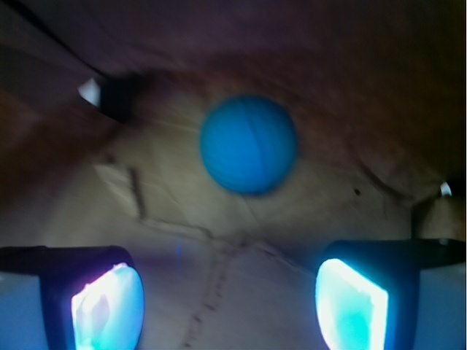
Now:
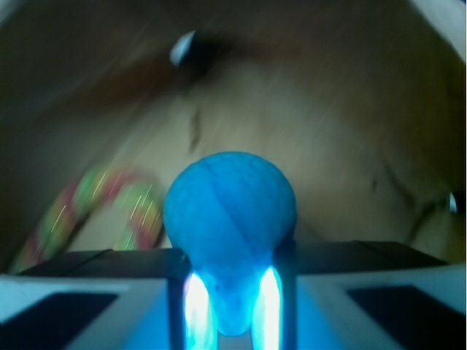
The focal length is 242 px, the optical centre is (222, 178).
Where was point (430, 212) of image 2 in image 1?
[427, 207]
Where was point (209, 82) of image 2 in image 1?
[134, 130]
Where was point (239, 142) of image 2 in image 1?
[196, 195]
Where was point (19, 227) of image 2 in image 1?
out of view
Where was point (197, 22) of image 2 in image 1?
[91, 65]
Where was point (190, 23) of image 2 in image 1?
[82, 69]
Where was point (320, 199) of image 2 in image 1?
[310, 232]
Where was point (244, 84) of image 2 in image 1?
[179, 121]
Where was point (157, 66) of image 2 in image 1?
[59, 130]
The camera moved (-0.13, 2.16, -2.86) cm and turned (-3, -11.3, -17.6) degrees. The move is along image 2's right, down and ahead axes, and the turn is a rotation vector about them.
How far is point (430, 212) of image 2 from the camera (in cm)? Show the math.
Match in image 1: (427, 207)
Lens distortion: too large to triangulate
Depth ≈ 11.2 cm
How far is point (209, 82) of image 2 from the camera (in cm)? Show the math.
Match in image 1: (134, 130)
Lens distortion: small
With the camera's turn undone = (134, 130) rotated by (3, 11.3, 17.6) degrees = (203, 103)
Shift in y = 103 - 82 = 21 px
Pixels from centre = 103 - 178 = -75 px
Depth = (focal length × move down - pixels from centre × move ahead) / shift = (242 × 2.16 - (-75) × (-2.86)) / 21 = (522.72 - 214.5) / 21 = 308.22 / 21 = 14.7 cm
